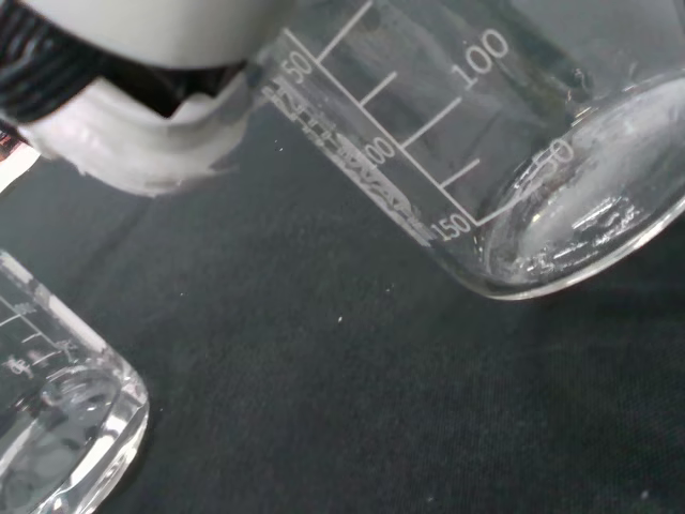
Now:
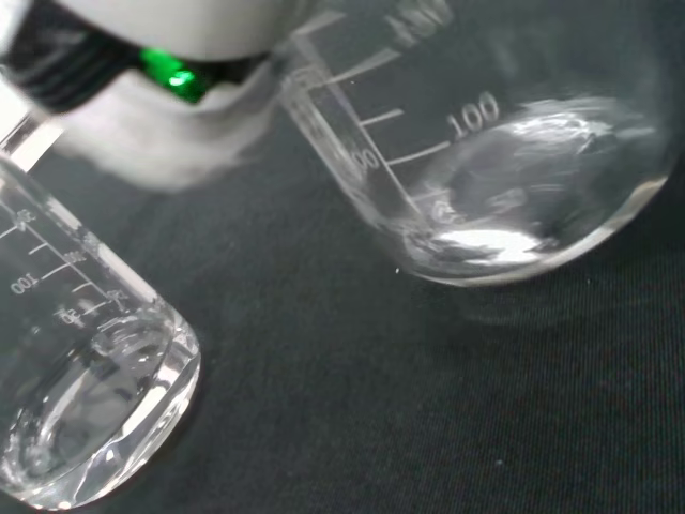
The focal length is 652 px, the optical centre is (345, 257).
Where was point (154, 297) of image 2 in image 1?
[103, 347]
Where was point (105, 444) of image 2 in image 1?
[52, 495]
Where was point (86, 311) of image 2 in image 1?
[35, 361]
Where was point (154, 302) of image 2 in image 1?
[103, 352]
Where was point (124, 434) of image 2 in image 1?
[72, 484]
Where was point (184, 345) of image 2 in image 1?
[132, 394]
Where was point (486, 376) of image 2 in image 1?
[419, 419]
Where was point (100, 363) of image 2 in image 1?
[48, 413]
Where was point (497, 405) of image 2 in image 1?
[428, 447]
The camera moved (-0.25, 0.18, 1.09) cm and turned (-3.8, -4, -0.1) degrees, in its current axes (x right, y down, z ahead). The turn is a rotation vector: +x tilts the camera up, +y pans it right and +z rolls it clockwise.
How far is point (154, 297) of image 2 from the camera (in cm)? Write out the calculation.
Match in image 1: (103, 347)
Lens distortion: small
Corrected for the turn = (103, 347) rotated by (3.8, 4, 0.1) degrees = (155, 301)
Disparity in y = 301 - 297 = 4 px, too small to triangulate
Depth by eye ≈ 18.8 cm
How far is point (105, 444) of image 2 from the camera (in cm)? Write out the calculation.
Match in image 1: (52, 495)
Lens distortion: small
Corrected for the turn = (52, 495) rotated by (3.8, 4, 0.1) degrees = (110, 441)
Disparity in x = 110 - 105 = 5 px, too small to triangulate
Depth by eye ≈ 16.8 cm
